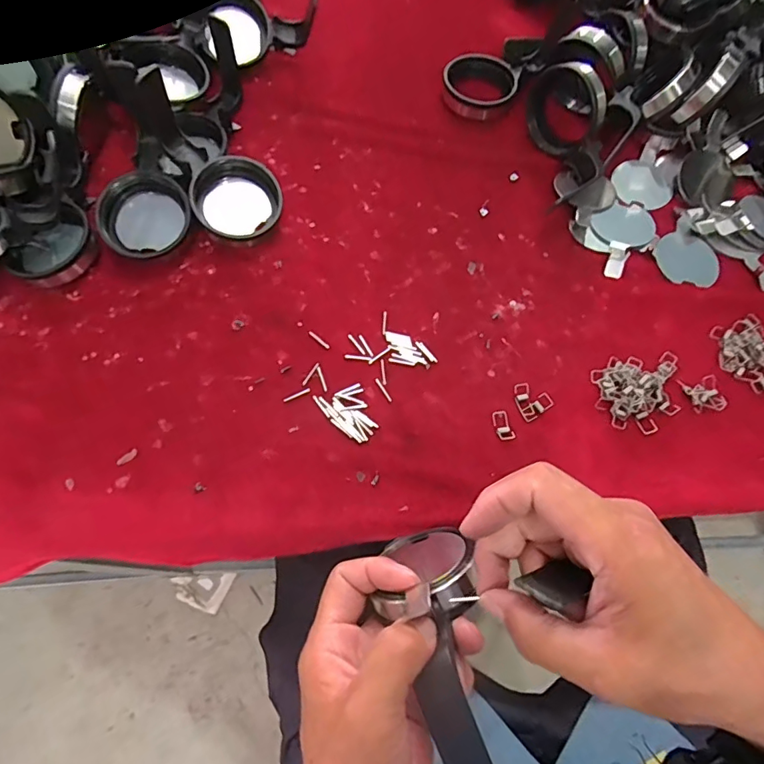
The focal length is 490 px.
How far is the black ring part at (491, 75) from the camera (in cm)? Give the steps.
Edges: (443, 97), (539, 67)
Actual span ≈ 10.2 cm
Apparent span = √((539 - 443)² + (97 - 67)²) = 101 px
Distance = focal length × actual span / apparent span = 490 × 10.2 / 101 = 49.5 cm
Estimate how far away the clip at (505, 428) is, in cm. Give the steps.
Edges: (496, 411), (509, 441)
Actual span ≈ 2.4 cm
Apparent span = √((509 - 496)² + (441 - 411)²) = 33 px
Distance = focal length × actual span / apparent span = 490 × 2.4 / 33 = 35.6 cm
